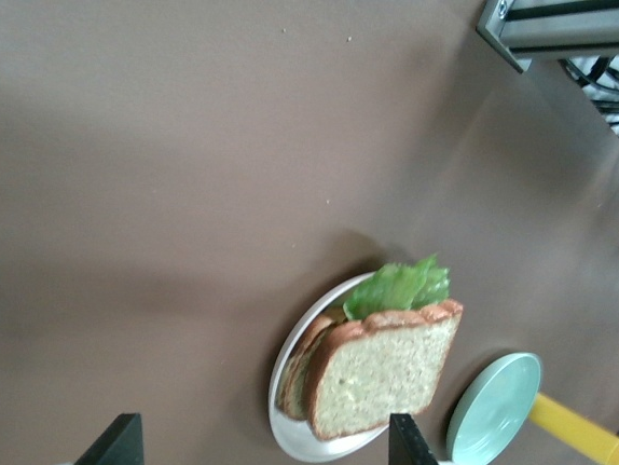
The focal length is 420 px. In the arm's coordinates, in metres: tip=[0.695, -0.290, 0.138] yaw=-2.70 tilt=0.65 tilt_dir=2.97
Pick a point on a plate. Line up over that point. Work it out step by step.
Plate: at (300, 437)
Where the gripper would land: (162, 279)
Gap right in the picture ≈ 0.097 m
Gap up in the picture ≈ -0.188 m
Picture right, in the arm's axes = (cos(yaw), sin(yaw)) = (cos(-2.70), sin(-2.70)) = (-0.904, -0.427)
Picture up, in the arm's axes = (-sin(yaw), cos(yaw)) = (0.427, -0.904)
Move = gap right × picture right + gap up × picture up = 0.097 × (-0.904, -0.427) + (-0.188) × (0.427, -0.904) = (-0.168, 0.129) m
Goal = tip + move = (0.695, -0.290) + (-0.168, 0.129) = (0.527, -0.161) m
Distance to move = √((-0.168)² + 0.129²) = 0.212 m
Lined up already (within 0.02 m)? 0.212 ≥ 0.02, so no
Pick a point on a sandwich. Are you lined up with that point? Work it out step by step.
Sandwich: at (382, 366)
Where the gripper would land: (162, 279)
Gap right in the picture ≈ 0.152 m
Gap up in the picture ≈ -0.100 m
Picture right, in the arm's axes = (cos(yaw), sin(yaw)) = (cos(-2.70), sin(-2.70)) = (-0.904, -0.427)
Picture up, in the arm's axes = (-sin(yaw), cos(yaw)) = (0.427, -0.904)
Move = gap right × picture right + gap up × picture up = 0.152 × (-0.904, -0.427) + (-0.100) × (0.427, -0.904) = (-0.180, 0.025) m
Goal = tip + move = (0.695, -0.290) + (-0.180, 0.025) = (0.515, -0.265) m
Distance to move = √((-0.180)² + 0.025²) = 0.182 m
Lined up (within 0.02 m)? 0.182 ≥ 0.02, so no
